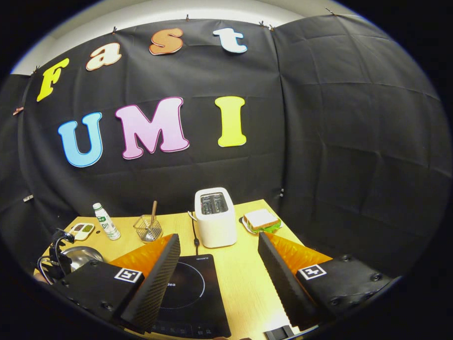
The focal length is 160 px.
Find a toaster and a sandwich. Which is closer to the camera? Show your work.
Toaster: pixel (215, 217), depth ≈ 45.4 cm
Sandwich: pixel (262, 221), depth ≈ 54.3 cm
Depths: 45.4 < 54.3
Closer to the camera: toaster
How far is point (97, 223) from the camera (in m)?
0.654
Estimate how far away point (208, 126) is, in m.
0.856
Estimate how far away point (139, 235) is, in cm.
51.7
